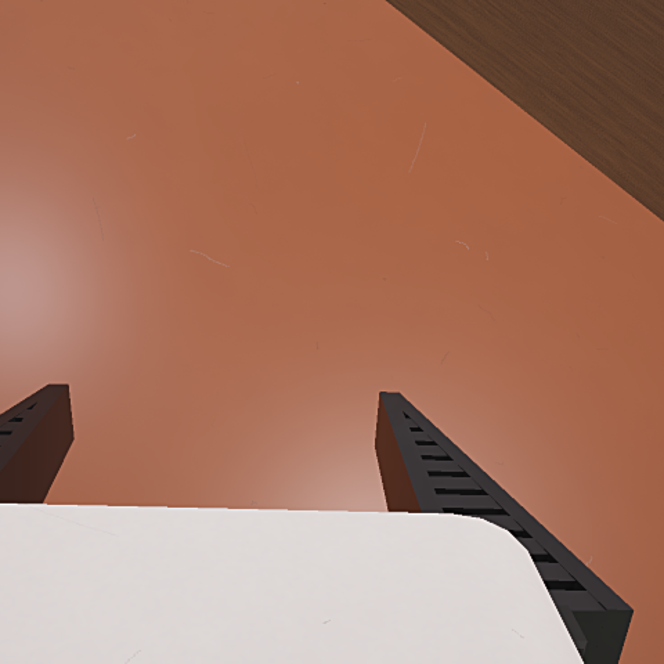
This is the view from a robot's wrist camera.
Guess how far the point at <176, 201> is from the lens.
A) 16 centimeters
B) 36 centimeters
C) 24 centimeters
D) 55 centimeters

B

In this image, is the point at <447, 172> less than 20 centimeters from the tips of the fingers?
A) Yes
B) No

B

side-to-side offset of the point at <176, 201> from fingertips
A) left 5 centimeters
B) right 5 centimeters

A

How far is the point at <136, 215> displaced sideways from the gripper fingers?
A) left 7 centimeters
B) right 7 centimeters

A

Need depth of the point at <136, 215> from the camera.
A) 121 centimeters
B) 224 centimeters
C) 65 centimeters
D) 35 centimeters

D

